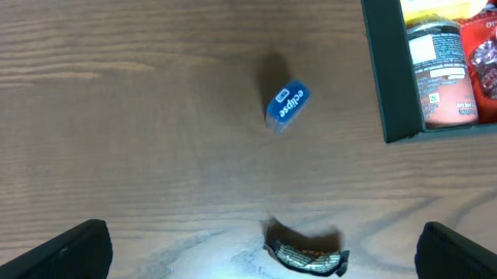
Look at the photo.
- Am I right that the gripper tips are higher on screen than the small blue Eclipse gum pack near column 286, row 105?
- no
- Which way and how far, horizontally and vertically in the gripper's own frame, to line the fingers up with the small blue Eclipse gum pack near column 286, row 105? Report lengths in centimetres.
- right: 2.2 centimetres and down: 4.3 centimetres
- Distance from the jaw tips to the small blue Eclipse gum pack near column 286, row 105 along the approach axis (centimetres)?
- 19.3 centimetres
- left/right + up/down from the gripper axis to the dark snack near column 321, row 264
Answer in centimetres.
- right: 5.7 centimetres and down: 18.3 centimetres
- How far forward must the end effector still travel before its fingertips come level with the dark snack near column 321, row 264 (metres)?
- 0.148 metres
